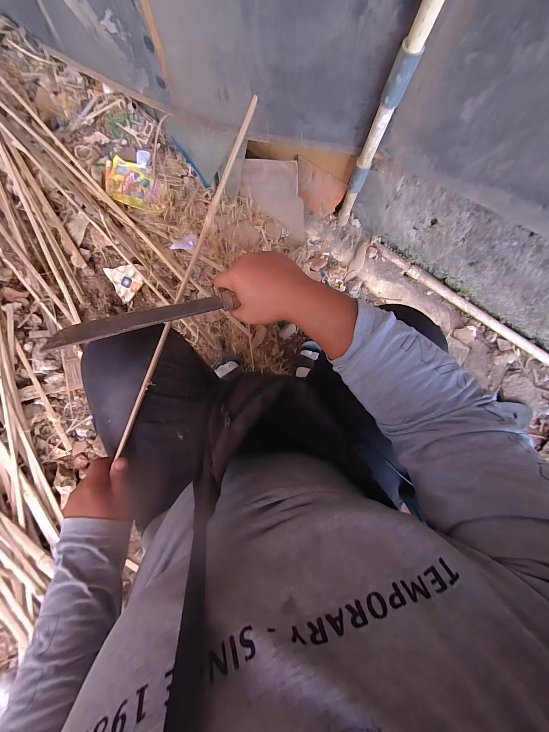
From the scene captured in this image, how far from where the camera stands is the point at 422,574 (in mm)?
204

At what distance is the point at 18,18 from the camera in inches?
30.60

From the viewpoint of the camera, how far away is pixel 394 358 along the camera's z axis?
0.987ft

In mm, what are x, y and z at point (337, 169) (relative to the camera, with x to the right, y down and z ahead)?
(157, -490, 693)

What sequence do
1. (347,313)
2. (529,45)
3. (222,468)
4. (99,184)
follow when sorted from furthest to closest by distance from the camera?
(99,184) > (529,45) > (347,313) > (222,468)

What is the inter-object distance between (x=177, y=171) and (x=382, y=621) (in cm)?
101.9

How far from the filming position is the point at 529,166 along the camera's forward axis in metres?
0.460

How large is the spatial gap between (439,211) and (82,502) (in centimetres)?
86.6

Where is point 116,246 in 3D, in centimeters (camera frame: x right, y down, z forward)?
(-43.9, -33.3, 77.5)

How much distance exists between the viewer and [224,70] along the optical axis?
0.547 metres

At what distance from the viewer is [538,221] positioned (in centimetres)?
52.6

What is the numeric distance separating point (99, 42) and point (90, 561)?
1044 millimetres

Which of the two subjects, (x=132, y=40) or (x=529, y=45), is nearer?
(x=529, y=45)

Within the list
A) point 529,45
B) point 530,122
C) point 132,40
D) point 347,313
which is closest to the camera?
point 347,313

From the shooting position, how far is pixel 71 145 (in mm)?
773

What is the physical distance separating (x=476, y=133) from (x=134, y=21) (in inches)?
27.27

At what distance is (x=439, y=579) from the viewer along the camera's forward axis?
197 millimetres

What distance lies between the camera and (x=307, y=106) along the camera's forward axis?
54.7 centimetres

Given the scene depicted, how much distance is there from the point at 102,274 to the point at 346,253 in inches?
27.63

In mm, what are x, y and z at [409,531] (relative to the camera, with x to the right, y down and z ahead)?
(111, 135, 228)

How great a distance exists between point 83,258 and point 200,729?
93.4 centimetres

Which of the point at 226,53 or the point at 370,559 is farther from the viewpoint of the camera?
the point at 226,53

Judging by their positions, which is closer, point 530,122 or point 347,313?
point 347,313
